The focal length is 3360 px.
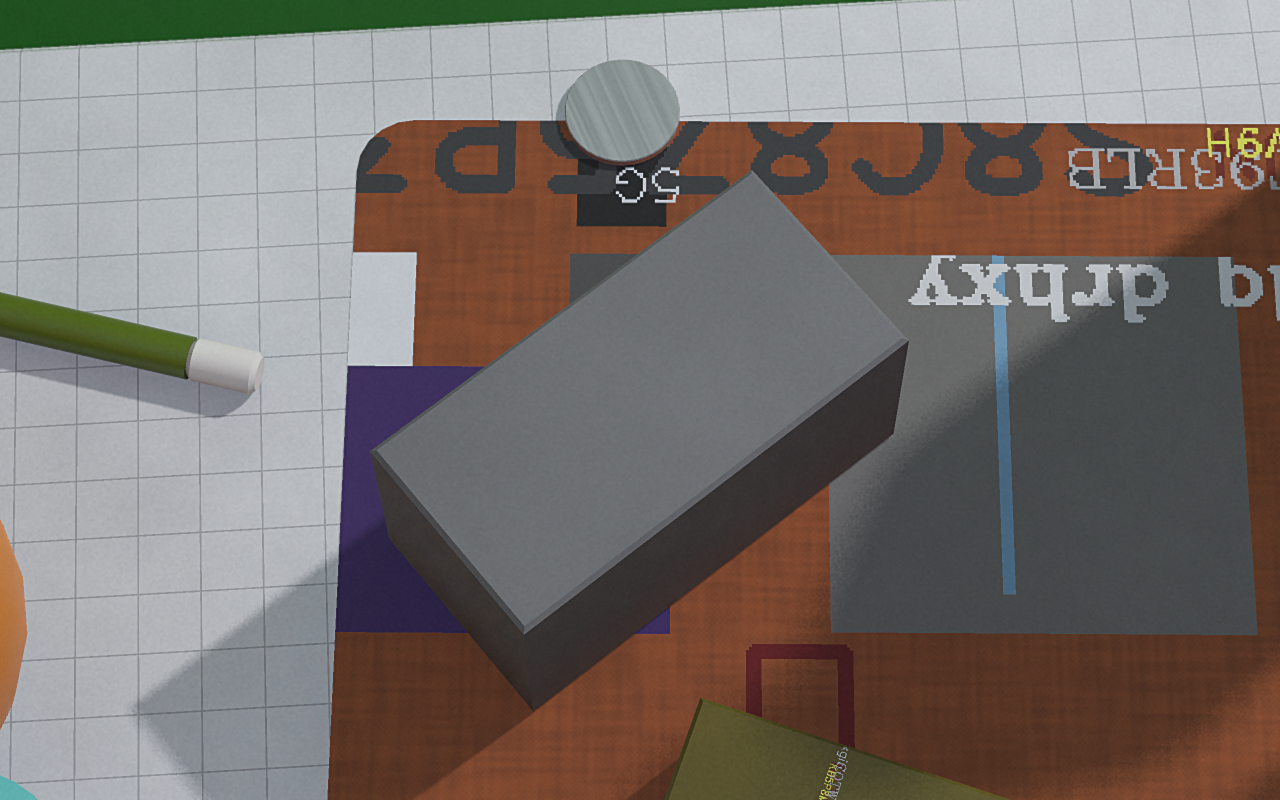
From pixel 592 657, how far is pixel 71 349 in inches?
4.67

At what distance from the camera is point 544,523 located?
58.8cm

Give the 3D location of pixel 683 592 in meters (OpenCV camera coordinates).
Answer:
(0.008, 0.036, 0.629)

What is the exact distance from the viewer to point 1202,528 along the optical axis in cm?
63.6

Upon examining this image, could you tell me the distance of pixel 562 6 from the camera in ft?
3.840

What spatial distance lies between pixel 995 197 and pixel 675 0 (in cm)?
52.0

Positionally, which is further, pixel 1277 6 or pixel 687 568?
pixel 1277 6

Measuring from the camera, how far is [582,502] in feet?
1.935

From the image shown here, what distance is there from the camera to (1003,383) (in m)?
0.648

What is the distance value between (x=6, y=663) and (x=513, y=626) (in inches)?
3.47

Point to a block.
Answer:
(641, 438)

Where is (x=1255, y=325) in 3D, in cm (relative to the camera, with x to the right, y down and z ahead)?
(12.0, -1.4, 65.2)

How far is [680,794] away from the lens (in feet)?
1.929

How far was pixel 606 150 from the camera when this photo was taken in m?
0.666

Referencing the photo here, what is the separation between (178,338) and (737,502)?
116 mm

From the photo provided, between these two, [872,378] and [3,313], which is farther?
[3,313]

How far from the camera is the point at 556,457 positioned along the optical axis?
1.946 ft
